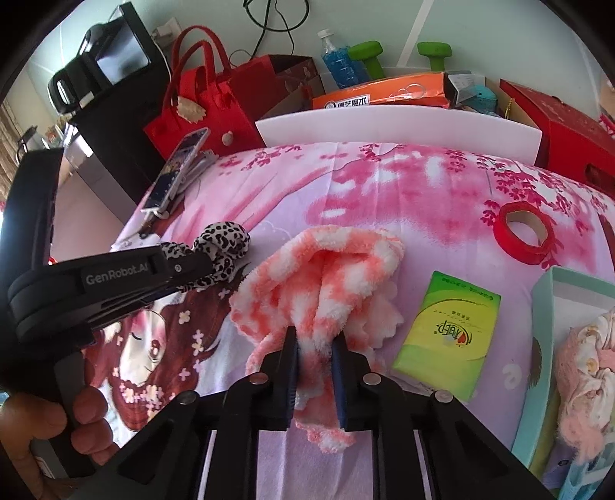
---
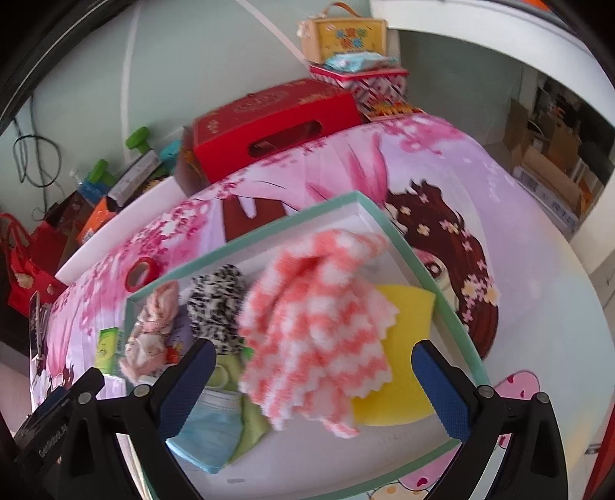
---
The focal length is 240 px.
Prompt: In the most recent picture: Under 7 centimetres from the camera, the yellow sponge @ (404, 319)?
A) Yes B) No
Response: B

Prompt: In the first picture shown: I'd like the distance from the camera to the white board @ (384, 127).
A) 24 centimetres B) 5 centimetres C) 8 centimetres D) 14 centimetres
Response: A

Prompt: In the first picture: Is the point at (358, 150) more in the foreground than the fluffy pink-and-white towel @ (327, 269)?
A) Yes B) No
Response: B

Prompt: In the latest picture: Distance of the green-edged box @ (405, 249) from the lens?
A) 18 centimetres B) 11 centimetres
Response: A

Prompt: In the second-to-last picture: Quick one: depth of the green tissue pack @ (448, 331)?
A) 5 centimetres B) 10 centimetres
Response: B

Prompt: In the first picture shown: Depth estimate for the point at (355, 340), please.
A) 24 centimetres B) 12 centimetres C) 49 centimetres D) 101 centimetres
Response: B

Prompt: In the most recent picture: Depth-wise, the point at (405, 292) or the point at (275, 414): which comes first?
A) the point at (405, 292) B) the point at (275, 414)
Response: B

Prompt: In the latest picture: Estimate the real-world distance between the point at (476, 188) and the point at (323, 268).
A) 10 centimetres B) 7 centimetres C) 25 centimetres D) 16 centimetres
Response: C

